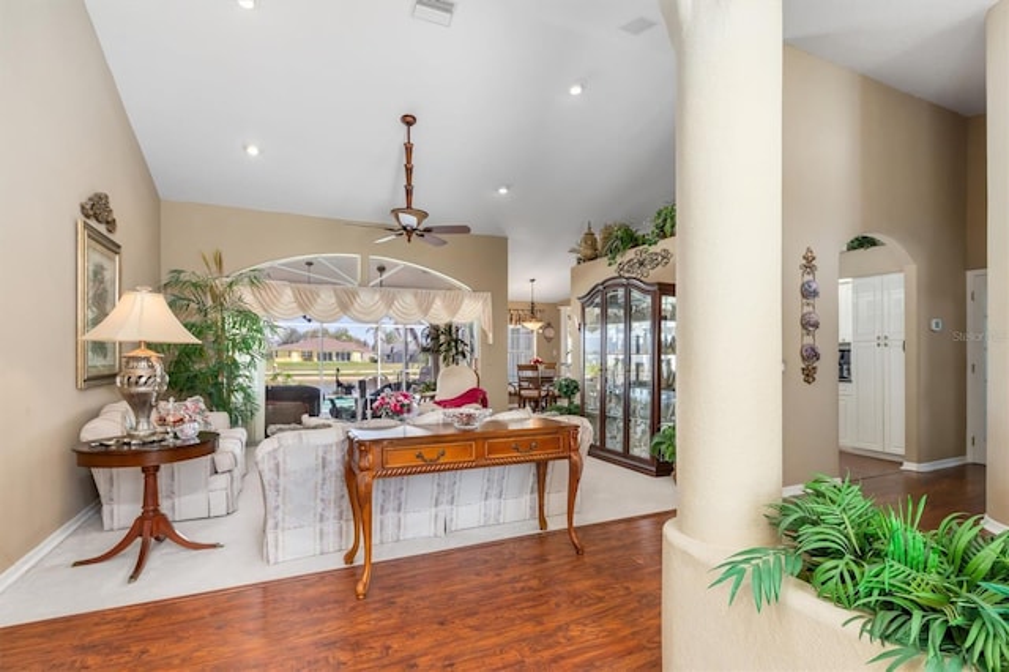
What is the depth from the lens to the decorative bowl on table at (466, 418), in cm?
338.2
